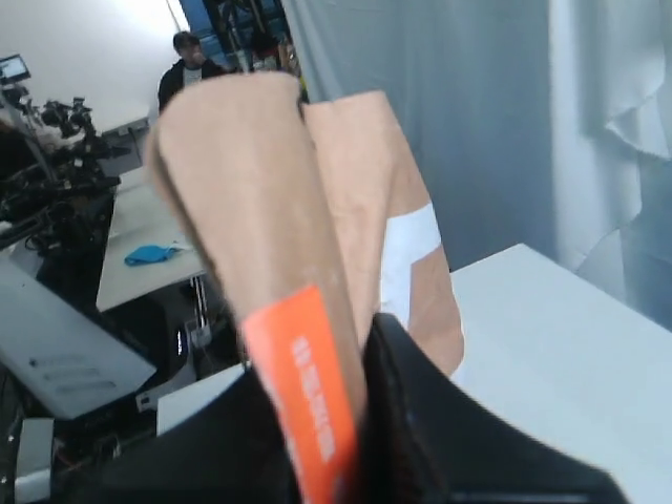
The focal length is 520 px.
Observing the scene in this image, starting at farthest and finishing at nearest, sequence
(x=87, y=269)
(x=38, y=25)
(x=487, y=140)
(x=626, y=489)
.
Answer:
(x=38, y=25) → (x=87, y=269) → (x=487, y=140) → (x=626, y=489)

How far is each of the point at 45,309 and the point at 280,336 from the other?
71.64 inches

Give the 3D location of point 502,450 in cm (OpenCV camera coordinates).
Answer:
(2.0, 2.6, 6.3)

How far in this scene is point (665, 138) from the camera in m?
0.923

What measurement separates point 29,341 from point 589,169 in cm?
169.0

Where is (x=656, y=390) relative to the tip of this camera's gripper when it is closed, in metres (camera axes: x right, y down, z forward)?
(0.372, 0.152, 0.487)

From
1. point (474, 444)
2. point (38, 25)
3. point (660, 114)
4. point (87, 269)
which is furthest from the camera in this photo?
point (38, 25)

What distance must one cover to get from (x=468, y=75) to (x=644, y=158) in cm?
41.6

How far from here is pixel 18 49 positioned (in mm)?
3083

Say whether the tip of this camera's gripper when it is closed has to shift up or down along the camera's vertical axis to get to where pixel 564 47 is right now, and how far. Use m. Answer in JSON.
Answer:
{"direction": "up", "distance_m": 0.352}

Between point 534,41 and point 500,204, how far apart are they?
44.7 centimetres

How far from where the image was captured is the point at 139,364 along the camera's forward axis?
1.809 metres

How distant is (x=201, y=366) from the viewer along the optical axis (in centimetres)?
260.5

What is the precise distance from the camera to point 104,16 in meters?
3.174

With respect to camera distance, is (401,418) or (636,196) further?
(636,196)

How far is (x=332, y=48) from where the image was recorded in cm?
184.3

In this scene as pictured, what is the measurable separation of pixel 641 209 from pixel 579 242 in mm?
130

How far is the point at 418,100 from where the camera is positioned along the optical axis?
148.0 centimetres

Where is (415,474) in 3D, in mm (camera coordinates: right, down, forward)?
(9, 28, 59)

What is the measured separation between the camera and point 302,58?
2014mm

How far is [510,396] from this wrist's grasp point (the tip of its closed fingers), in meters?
0.606

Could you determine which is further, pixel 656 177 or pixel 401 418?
pixel 656 177

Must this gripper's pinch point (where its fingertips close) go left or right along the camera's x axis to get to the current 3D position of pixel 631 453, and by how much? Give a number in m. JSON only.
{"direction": "right", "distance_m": 0.310}

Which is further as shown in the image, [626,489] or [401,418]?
[626,489]

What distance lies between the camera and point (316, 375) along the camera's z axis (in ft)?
0.274

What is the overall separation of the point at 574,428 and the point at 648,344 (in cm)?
16.7

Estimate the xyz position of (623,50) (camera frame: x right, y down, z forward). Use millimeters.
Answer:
(471, -294, 853)
